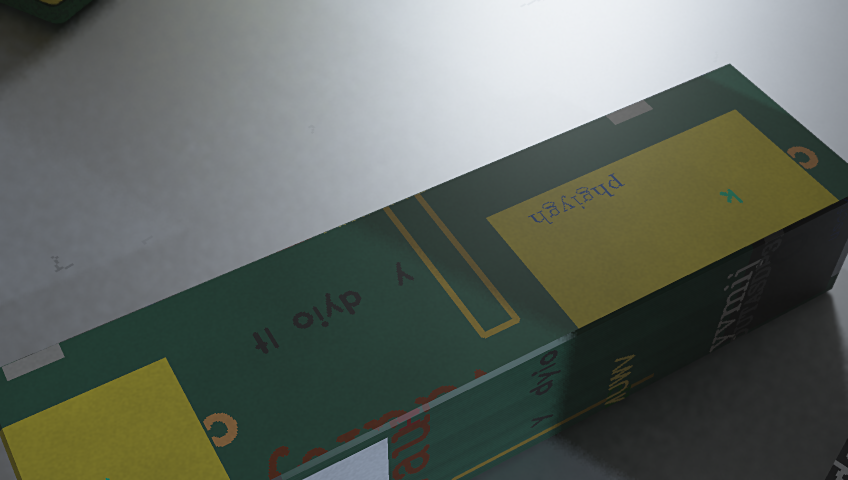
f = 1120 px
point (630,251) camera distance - 22.0 cm
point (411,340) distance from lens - 20.5 cm
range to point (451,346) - 20.4 cm
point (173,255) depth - 26.4 cm
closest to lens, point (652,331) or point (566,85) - point (652,331)
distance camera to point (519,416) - 21.7 cm
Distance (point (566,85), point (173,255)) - 11.6 cm
